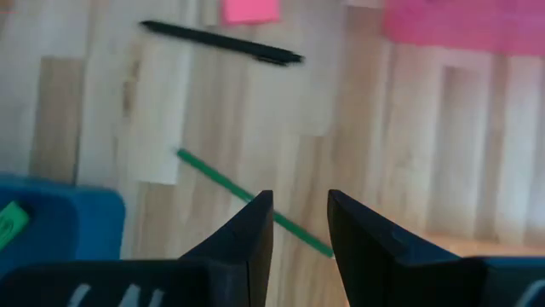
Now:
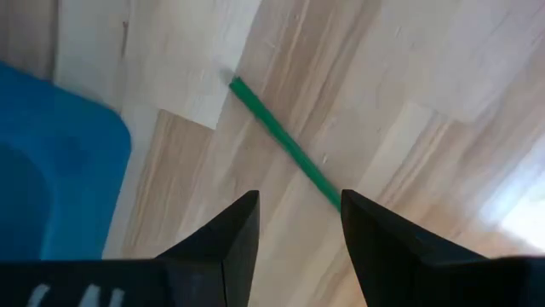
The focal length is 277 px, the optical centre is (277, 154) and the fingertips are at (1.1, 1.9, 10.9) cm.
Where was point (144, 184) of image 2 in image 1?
[137, 235]
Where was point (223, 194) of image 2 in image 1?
[189, 229]
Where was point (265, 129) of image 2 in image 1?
[206, 176]
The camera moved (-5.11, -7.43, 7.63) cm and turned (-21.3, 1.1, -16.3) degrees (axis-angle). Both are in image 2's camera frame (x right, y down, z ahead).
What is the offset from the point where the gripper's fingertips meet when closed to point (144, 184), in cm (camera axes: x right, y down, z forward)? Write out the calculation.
Same point in image 1: (137, 235)
Lens distortion: small
Without the rotation = (137, 235) rotated by (21.3, -1.1, 16.3) degrees = (129, 88)
Parallax in y = 88 - 184 = -96 px
Pixels from centre = 88 - 154 = -66 px
Depth = (focal length × move down - pixels from centre × move ahead) / parallax = (277 × (-7.43) - (-66) × 7.63) / (-96) = (-2058.11 - (-503.58)) / (-96) = -1554.53 / (-96) = 16.2 cm
Right of the camera = (x - centre x) × depth / focal length = (144 - 277) × 16.2 / 277 = -7.8 cm
Down from the camera = (y - centre y) × depth / focal length = (184 - 154) × 16.2 / 277 = 1.8 cm
Offset = (right, down, depth) - fingertips = (-7.8, 1.8, 16.2) - (1.1, 1.9, 10.9) = (-8.9, -0.1, 5.3) cm
Between the fingers? no
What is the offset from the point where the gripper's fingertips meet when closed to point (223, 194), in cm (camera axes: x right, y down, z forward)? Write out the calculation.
Same point in image 1: (189, 229)
Lens distortion: small
Without the rotation = (189, 229) rotated by (21.3, -1.1, 16.3) degrees = (182, 97)
Parallax in y = 97 - 194 = -97 px
Pixels from centre = 97 - 154 = -57 px
Depth = (focal length × move down - pixels from centre × move ahead) / parallax = (277 × (-7.43) - (-57) × 7.63) / (-97) = (-2058.11 - (-434.91)) / (-97) = -1623.2 / (-97) = 16.7 cm
Right of the camera = (x - centre x) × depth / focal length = (223 - 277) × 16.7 / 277 = -3.3 cm
Down from the camera = (y - centre y) × depth / focal length = (194 - 154) × 16.7 / 277 = 2.4 cm
Offset = (right, down, depth) - fingertips = (-3.3, 2.4, 16.7) - (1.1, 1.9, 10.9) = (-4.4, 0.5, 5.8) cm
Between the fingers? no
